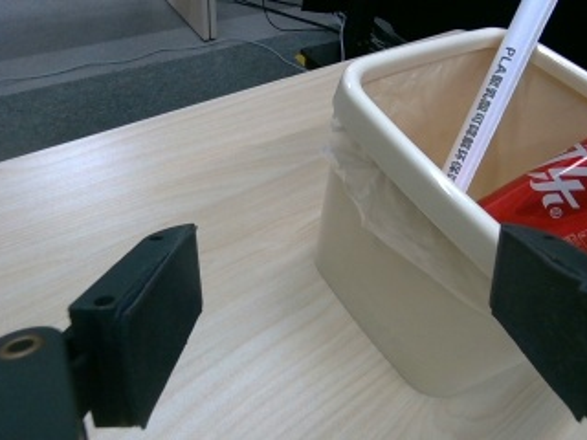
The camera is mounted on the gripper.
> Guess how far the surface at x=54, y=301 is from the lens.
~264 mm
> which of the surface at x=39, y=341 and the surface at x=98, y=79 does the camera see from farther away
The surface at x=98, y=79
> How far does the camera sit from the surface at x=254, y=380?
~245 mm
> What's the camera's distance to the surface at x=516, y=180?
~224 mm
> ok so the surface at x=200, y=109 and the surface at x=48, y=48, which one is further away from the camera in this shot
The surface at x=48, y=48
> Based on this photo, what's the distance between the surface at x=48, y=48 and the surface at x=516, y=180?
~1773 mm
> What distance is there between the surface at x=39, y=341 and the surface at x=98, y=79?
~1604 mm
